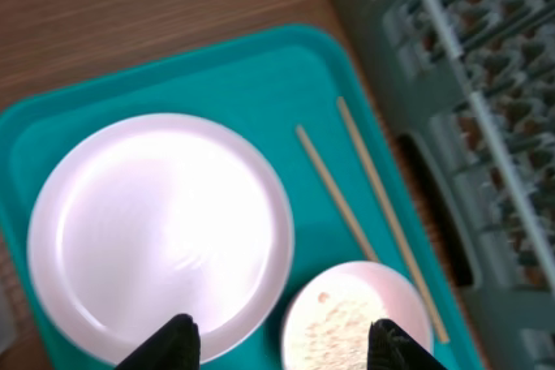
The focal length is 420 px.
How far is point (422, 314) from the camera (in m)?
0.335
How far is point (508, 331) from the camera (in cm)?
35.8
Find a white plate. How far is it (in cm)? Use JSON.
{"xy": [160, 224], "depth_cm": 32.4}
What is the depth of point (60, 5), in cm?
33.8
